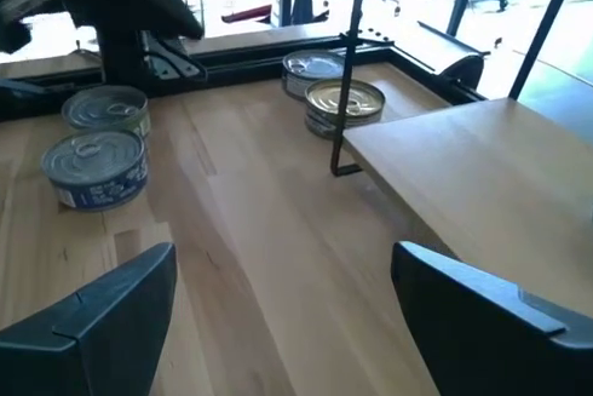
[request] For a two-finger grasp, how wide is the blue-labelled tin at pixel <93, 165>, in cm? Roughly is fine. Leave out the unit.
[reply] 8
